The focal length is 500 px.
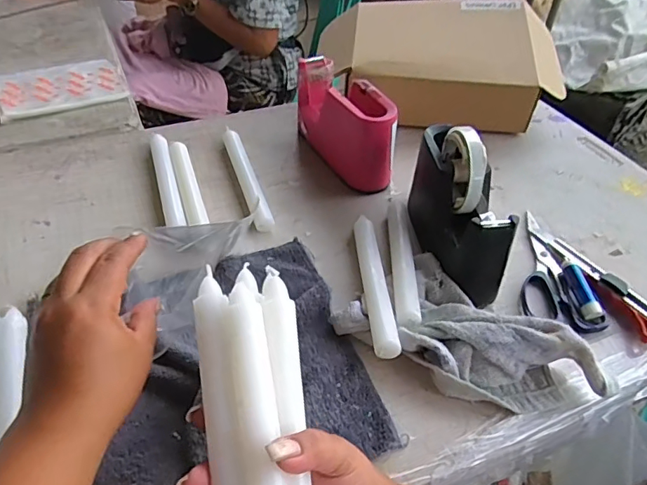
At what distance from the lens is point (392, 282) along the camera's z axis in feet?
1.609

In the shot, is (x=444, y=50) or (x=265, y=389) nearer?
(x=265, y=389)

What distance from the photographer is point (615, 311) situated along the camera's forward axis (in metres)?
0.485

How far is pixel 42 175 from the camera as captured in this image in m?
0.636

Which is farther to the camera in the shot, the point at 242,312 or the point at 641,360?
the point at 641,360

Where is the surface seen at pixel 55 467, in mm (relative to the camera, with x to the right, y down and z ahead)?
(-138, 116, 252)

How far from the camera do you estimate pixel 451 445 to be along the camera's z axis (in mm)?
388

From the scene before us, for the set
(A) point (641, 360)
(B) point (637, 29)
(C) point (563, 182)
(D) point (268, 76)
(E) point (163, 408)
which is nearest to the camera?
(E) point (163, 408)

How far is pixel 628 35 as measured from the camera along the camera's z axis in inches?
73.23

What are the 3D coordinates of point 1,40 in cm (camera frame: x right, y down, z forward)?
(-57.0, -35.8, 90.4)

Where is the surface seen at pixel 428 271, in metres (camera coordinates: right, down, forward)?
(0.105, 0.030, 0.496)

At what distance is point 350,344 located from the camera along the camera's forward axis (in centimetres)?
45.3

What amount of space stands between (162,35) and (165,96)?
238 mm

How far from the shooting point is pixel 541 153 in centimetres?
71.6

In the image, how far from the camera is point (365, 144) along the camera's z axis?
59.4cm

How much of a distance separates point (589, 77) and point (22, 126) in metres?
1.952

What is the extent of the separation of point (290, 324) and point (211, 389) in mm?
63

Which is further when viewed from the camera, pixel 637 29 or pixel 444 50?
pixel 637 29

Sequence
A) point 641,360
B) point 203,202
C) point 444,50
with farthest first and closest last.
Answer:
1. point 444,50
2. point 203,202
3. point 641,360

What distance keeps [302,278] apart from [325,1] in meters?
1.139

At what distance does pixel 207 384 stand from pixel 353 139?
15.31 inches

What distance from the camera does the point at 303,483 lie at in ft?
0.915

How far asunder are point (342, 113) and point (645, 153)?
81.35 inches
